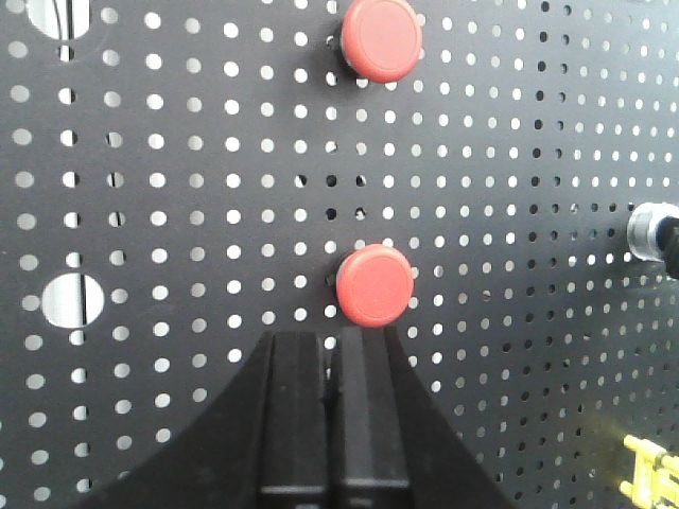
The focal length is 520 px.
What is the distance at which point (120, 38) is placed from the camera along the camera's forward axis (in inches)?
8.20

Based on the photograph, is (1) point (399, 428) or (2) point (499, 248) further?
(2) point (499, 248)

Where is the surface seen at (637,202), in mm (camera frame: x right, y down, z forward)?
(198, -18, 337)

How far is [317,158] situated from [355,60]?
1.85 inches

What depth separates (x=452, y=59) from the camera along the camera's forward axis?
0.878 ft

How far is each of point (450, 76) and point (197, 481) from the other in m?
0.244

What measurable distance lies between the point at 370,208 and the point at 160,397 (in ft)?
0.426

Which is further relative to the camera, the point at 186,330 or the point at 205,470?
the point at 186,330

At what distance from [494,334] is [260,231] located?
0.156 m

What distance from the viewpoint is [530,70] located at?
289 millimetres

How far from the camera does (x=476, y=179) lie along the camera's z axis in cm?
28.2

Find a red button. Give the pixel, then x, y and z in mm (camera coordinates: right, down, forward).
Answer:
(373, 287), at (21, 26, 239)

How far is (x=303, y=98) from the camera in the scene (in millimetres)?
240

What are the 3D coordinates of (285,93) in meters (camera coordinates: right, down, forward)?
(-0.019, -0.062, 0.236)

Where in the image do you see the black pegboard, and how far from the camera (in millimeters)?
(192, 159), 223 millimeters

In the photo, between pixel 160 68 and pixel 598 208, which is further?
pixel 598 208

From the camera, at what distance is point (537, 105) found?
29.4 centimetres

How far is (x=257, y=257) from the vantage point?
24.1cm

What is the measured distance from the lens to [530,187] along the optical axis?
0.979ft
